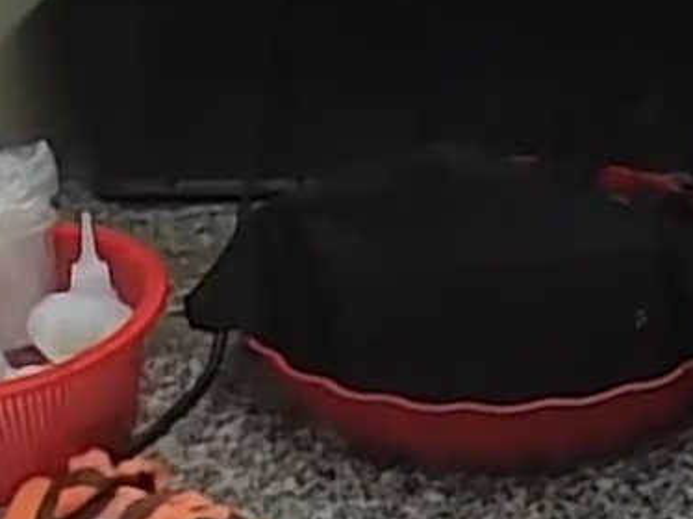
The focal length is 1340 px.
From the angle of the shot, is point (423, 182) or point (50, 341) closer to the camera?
point (50, 341)

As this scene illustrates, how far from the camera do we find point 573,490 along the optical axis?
55.6cm

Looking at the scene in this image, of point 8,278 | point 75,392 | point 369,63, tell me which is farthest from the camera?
point 369,63

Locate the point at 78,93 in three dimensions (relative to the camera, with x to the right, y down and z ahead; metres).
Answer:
(-0.167, -0.104, 0.851)

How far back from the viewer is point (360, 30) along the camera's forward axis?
775 millimetres

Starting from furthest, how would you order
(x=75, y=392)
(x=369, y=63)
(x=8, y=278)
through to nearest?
(x=369, y=63)
(x=8, y=278)
(x=75, y=392)

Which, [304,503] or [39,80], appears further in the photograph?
[39,80]

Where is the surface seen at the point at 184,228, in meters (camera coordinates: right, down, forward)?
(-0.097, -0.019, 0.815)

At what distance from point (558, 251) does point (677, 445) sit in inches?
3.95

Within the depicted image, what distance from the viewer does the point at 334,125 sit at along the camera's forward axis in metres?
0.826

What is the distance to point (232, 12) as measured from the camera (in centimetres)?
78.2

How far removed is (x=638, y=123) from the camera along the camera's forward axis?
75.4 centimetres

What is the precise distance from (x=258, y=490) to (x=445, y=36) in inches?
12.31

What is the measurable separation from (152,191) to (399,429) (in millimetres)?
342

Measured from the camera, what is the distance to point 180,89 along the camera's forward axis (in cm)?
85.1

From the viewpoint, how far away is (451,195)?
2.034 feet

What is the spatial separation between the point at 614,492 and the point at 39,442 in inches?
9.34

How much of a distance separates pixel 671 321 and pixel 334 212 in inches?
6.18

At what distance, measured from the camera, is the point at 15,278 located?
622mm

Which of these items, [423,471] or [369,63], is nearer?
[423,471]

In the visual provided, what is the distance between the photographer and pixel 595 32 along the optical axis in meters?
0.742

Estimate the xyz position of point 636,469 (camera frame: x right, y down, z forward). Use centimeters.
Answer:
(12.3, 9.0, 56.4)

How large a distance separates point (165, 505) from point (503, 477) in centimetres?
14.2
